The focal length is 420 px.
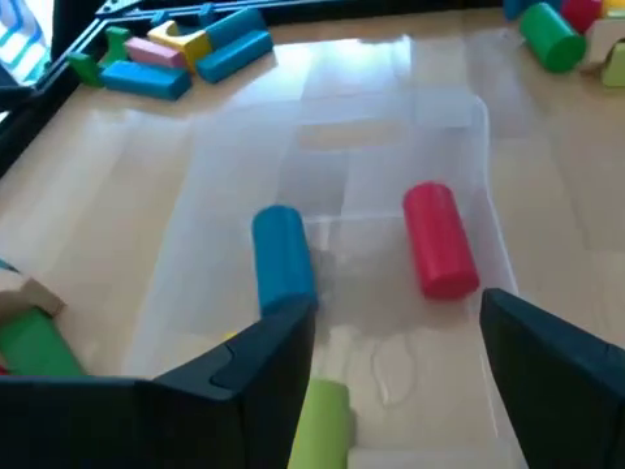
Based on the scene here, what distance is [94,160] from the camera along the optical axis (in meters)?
0.359

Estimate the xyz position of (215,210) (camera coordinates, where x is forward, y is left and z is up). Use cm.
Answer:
(29.7, 6.6, 1.7)

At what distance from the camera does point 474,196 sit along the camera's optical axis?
0.860 feet

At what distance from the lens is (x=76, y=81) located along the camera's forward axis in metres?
0.444

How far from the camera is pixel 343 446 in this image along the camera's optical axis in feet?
0.531

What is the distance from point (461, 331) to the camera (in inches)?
8.21

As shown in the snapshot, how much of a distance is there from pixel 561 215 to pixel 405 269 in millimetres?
101

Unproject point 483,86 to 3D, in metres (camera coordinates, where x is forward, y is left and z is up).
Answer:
(0.331, -0.139, 0.120)

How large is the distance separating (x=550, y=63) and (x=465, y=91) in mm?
70

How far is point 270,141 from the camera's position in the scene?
0.335 meters

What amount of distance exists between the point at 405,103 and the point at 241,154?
13.7 centimetres

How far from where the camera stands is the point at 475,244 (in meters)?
0.240

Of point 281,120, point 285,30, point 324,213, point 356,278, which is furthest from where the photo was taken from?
point 285,30

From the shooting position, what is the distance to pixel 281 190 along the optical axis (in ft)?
0.975

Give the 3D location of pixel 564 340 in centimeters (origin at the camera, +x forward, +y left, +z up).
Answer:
(7.1, -4.4, -1.9)

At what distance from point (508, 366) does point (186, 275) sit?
0.215 m

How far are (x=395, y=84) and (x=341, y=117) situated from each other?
0.200 ft

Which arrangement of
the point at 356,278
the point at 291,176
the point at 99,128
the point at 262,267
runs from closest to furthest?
the point at 262,267 → the point at 356,278 → the point at 291,176 → the point at 99,128

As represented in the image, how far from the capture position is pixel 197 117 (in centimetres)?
37.2

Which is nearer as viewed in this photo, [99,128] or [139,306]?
[139,306]

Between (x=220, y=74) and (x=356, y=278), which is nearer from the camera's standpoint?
(x=356, y=278)

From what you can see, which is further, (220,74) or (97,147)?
(220,74)
